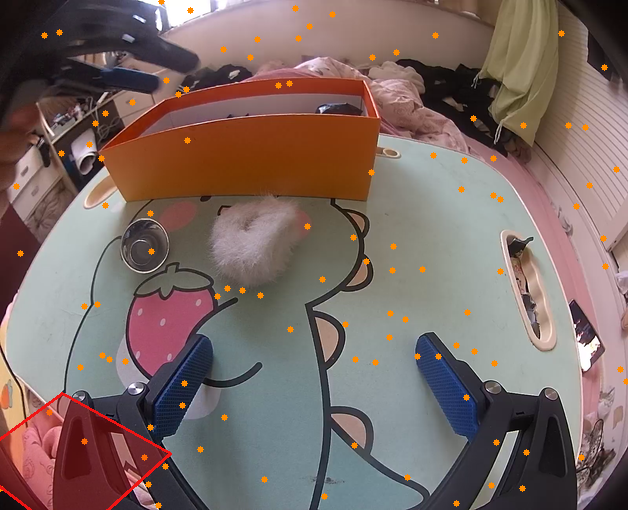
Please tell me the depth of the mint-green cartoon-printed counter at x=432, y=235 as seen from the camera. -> Depth: 16.0 centimetres.
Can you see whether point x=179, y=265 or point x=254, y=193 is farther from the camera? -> Point x=254, y=193 is the more distant one.
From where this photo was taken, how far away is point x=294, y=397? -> Maybe 10.3 centimetres.
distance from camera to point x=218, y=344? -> Close to 11.8 centimetres.
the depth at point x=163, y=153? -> Around 14.7 centimetres.
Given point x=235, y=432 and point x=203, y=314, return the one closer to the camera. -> Point x=235, y=432 is closer to the camera.
